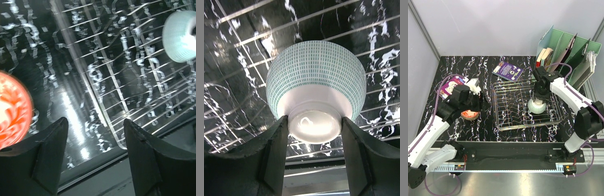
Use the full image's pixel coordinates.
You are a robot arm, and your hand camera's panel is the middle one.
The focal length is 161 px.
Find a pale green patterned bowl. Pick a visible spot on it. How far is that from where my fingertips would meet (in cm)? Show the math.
Where the fingertips would meet: at (315, 120), depth: about 14.9 cm
Pale green patterned bowl: at (316, 77), depth: about 13.2 cm
Forward = object depth - fingertip depth = 13.2 - 14.9 = -1.7 cm
Right of the fingertips: about 0.1 cm
Down from the fingertips: about -3.7 cm
Straight-line distance = sqrt(forward^2 + right^2 + down^2) = sqrt((-1.7)^2 + 0.1^2 + (-3.7)^2) = 4.1 cm
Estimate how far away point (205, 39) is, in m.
0.22
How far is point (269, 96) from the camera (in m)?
0.15
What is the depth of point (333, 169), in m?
0.38
